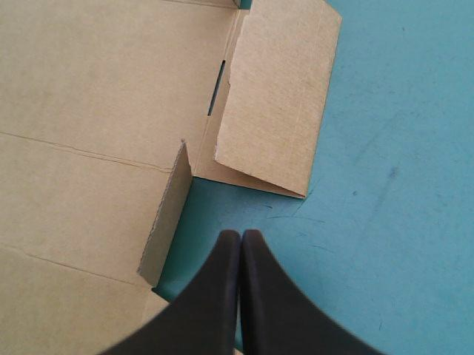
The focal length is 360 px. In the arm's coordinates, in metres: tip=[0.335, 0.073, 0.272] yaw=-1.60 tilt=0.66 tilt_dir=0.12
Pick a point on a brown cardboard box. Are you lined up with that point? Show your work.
Brown cardboard box: pixel (107, 80)
Spot straight below the gripper: (262, 263)
Offset right in the image ~ -0.155 m
Offset up in the image ~ 0.176 m
Image right, in the arm's axes = (cos(yaw), sin(yaw)) = (cos(-1.60), sin(-1.60)) = (-0.029, -1.000)
Image up, in the arm's axes = (-sin(yaw), cos(yaw)) = (1.000, -0.029)
Move = offset right * image right + offset up * image up = -0.155 * (-0.029, -1.000) + 0.176 * (1.000, -0.029) = (0.180, 0.150) m
New position = tip + move = (0.335, 0.073) + (0.180, 0.150) = (0.515, 0.223) m
Length of the move = sqrt(0.180**2 + 0.150**2) = 0.234 m
Lined up (within 0.02 m)? 0.234 >= 0.02, so no
